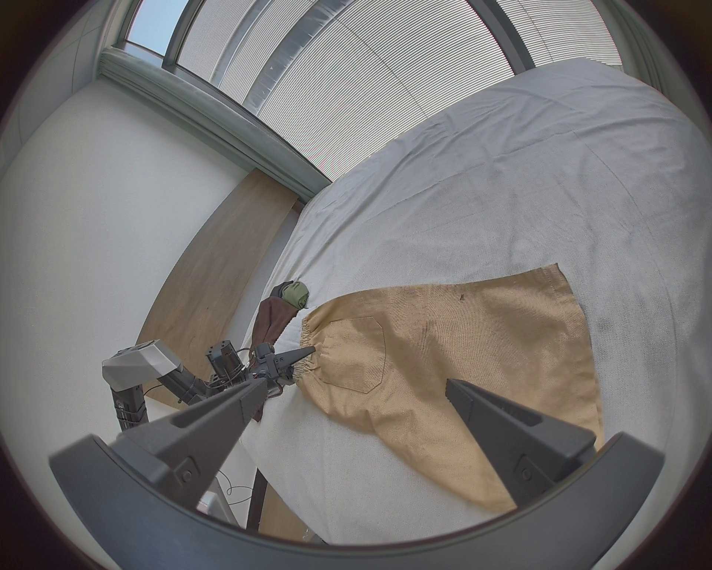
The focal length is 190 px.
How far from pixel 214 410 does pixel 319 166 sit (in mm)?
1454

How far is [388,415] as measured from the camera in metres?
0.223

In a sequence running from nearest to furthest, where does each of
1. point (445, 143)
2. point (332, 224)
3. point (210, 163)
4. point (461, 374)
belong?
point (461, 374), point (445, 143), point (332, 224), point (210, 163)

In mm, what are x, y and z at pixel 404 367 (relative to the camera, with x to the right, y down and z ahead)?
(70, 117, 258)

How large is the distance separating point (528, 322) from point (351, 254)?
44.2 centimetres

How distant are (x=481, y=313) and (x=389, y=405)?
0.171 metres

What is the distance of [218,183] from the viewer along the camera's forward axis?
3.314 ft

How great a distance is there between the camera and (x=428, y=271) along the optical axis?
32.2cm

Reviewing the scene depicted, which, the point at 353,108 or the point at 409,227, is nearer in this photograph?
the point at 409,227

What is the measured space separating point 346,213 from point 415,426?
70.2 cm

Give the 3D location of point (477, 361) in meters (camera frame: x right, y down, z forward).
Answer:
(0.144, 0.089, 0.195)

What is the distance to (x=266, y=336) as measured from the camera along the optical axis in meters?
0.572

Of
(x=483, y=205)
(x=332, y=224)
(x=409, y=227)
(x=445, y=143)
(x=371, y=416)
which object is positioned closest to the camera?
(x=371, y=416)

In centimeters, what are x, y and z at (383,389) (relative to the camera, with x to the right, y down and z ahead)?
(4.1, 15.2, 26.0)

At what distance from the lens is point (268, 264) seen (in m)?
1.104

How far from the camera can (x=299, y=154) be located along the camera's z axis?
1140 mm

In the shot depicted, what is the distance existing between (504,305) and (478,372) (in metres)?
0.085

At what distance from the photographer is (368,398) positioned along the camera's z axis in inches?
10.26

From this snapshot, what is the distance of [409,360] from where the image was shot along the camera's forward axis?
9.78 inches

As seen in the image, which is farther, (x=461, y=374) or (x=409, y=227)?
(x=409, y=227)

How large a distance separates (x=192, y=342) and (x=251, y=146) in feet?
3.914

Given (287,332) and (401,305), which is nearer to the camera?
(401,305)

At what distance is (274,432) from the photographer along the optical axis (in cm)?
39.3
